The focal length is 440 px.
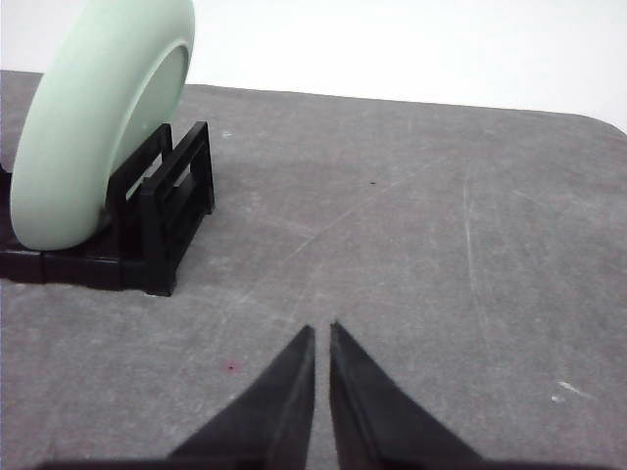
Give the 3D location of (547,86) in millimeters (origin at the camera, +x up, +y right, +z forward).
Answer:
(217, 333, 658)

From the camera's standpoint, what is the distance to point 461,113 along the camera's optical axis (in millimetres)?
665

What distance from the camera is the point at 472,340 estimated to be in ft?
0.923

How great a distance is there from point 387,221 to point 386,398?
1.030 ft

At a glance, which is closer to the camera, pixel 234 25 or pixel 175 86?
pixel 175 86

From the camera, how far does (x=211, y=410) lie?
0.227 metres

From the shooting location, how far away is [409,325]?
0.943 ft

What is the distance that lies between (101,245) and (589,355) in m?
0.319

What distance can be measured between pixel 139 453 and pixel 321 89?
1.902 ft

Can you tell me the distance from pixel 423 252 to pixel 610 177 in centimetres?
29.6

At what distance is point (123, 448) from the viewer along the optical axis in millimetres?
208

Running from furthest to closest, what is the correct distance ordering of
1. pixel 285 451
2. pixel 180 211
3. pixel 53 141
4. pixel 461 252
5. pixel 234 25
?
pixel 234 25
pixel 461 252
pixel 180 211
pixel 53 141
pixel 285 451

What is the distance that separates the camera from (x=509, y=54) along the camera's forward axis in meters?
0.636

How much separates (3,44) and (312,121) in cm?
47.9

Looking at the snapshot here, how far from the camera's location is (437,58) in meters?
0.645

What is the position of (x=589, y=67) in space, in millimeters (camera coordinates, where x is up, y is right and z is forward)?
(240, 384, 638)

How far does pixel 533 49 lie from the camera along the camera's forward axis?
630mm

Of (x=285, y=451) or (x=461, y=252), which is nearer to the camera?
(x=285, y=451)

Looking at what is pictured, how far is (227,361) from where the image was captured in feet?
0.833

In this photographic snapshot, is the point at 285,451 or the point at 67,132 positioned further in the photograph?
the point at 67,132

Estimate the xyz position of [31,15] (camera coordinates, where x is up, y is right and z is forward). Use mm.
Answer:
(310, -411, 625)

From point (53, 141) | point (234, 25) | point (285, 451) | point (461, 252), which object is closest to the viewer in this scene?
point (285, 451)

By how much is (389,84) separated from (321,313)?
480 millimetres
